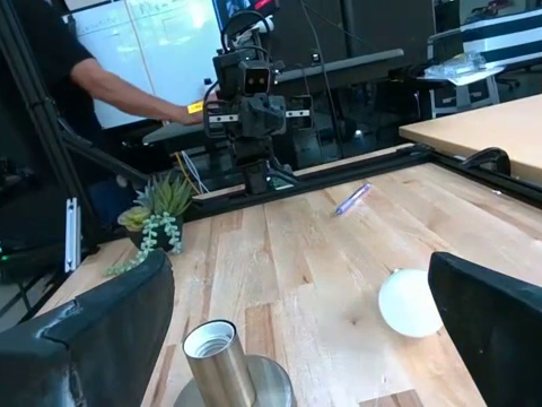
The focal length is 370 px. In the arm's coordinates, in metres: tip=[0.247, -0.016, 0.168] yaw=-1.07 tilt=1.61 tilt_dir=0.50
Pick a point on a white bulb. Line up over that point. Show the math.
White bulb: at (413, 322)
Going straight down, the gripper lands: below the picture
Offset right in the picture ≈ 0.087 m
Offset up in the picture ≈ 0.185 m
Picture right, in the arm's axes = (cos(yaw), sin(yaw)) = (cos(-1.07), sin(-1.07)) = (0.480, -0.877)
Picture up, in the arm's axes = (-sin(yaw), cos(yaw)) = (0.877, 0.480)
Move = offset right · picture right + offset up · picture up = 0.087 · (0.480, -0.877) + 0.185 · (0.877, 0.480) = (0.204, 0.013) m
Target = tip + move = (0.247, -0.016) + (0.204, 0.013) = (0.451, -0.003) m
Distance to move = √(0.204² + 0.013²) = 0.204 m
Lined up before the move (within 0.02 m)? 0.204 ≥ 0.02, so no
